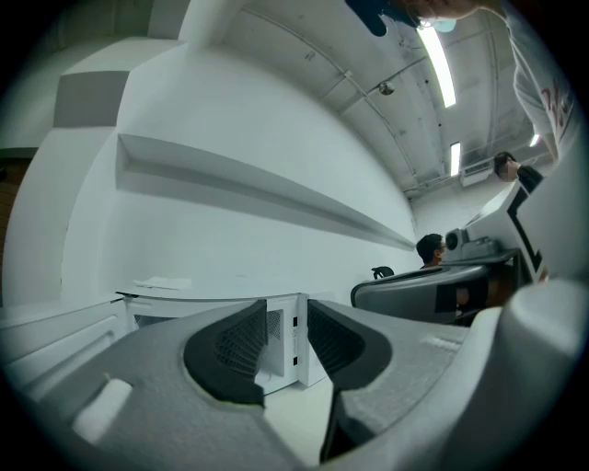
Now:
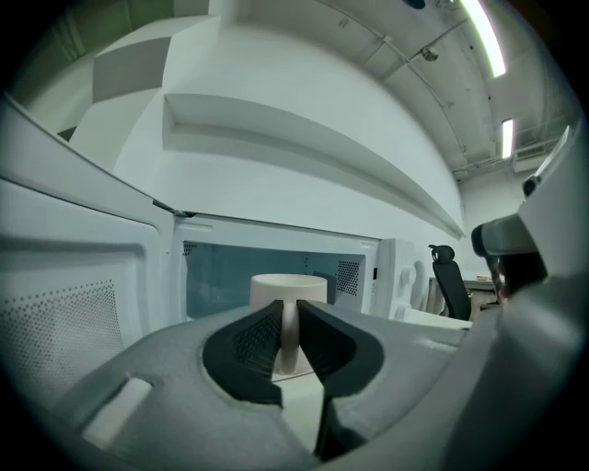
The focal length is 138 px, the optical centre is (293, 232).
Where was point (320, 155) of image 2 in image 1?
[267, 194]
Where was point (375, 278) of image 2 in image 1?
[295, 325]
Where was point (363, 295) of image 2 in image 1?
[284, 341]
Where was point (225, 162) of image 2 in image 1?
[173, 205]
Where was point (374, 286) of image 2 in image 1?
[295, 332]
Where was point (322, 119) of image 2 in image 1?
[267, 163]
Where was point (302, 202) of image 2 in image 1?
[247, 243]
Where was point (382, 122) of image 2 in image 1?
[330, 158]
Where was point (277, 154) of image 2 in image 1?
[224, 196]
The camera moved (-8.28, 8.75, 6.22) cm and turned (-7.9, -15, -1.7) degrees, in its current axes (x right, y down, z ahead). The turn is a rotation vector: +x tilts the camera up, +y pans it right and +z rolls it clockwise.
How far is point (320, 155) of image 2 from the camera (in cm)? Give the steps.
Same point in image 1: (267, 194)
Lens distortion: too large to triangulate
Depth: about 66.4 cm
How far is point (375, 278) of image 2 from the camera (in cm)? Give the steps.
Same point in image 1: (295, 325)
Lens distortion: too large to triangulate
Depth: about 24.2 cm
